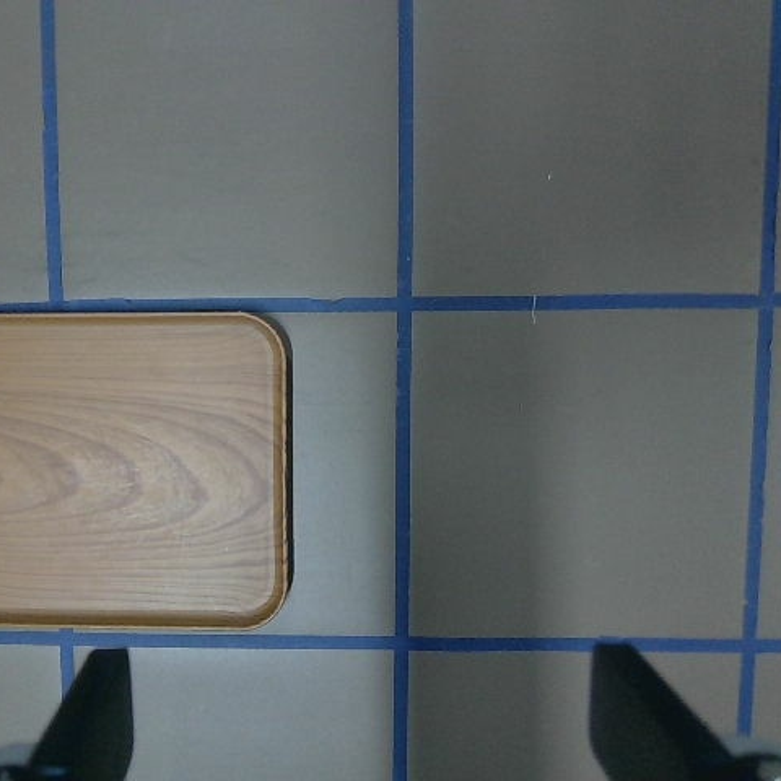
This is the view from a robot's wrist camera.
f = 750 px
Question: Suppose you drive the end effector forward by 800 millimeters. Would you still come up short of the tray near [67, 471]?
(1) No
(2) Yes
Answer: (1) No

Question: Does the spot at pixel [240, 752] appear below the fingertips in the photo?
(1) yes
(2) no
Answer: (1) yes

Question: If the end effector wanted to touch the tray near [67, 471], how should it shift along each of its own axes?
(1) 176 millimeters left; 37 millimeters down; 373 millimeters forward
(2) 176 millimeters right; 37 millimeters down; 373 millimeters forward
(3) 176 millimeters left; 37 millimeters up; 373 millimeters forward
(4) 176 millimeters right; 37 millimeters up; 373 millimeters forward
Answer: (1) 176 millimeters left; 37 millimeters down; 373 millimeters forward

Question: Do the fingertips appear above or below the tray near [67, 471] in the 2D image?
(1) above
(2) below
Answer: (2) below

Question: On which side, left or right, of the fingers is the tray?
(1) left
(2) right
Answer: (1) left

